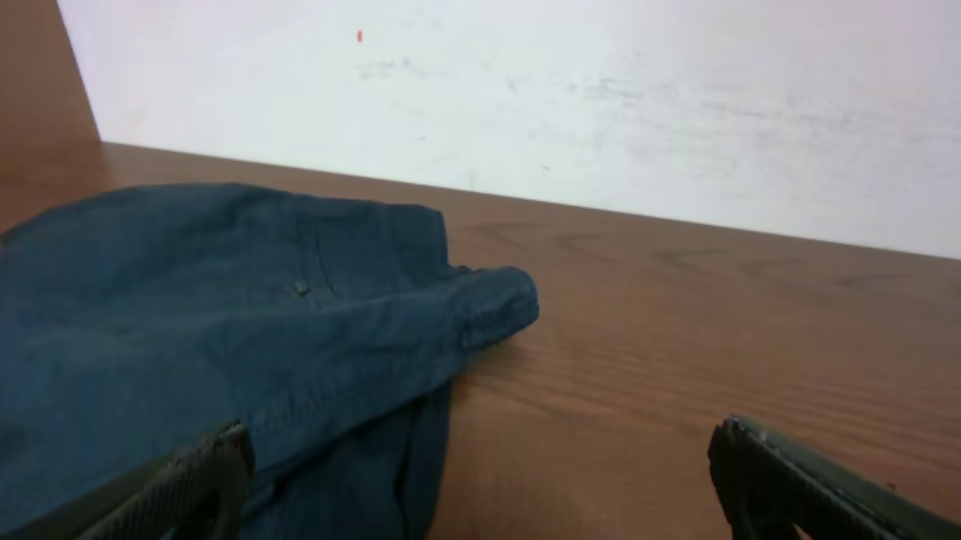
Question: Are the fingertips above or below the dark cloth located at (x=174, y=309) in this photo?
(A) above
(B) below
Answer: B

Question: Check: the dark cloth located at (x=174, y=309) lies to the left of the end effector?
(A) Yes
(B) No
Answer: A

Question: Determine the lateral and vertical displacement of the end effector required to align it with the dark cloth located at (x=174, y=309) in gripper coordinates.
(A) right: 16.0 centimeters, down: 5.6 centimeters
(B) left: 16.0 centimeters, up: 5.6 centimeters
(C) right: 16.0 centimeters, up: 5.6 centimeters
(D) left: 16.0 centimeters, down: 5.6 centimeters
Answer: D

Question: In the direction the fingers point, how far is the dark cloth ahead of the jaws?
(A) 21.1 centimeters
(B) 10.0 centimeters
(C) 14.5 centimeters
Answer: C

